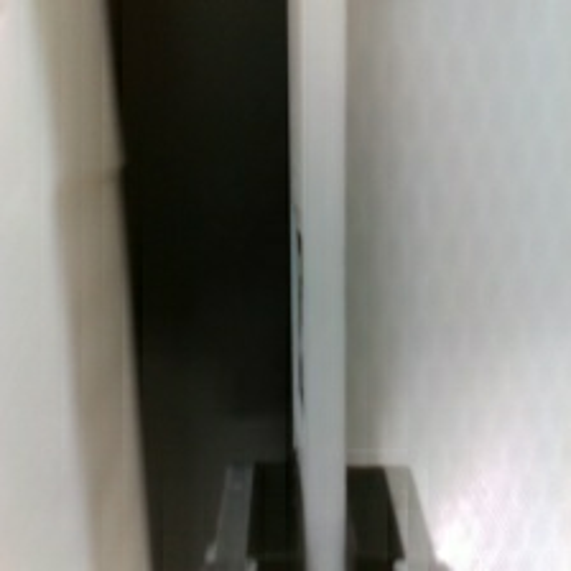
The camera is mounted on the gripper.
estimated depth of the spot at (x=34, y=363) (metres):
0.073
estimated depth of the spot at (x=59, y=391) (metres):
0.075
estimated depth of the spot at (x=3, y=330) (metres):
0.069
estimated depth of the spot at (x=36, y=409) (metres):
0.073
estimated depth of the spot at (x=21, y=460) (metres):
0.073
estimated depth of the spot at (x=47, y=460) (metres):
0.075
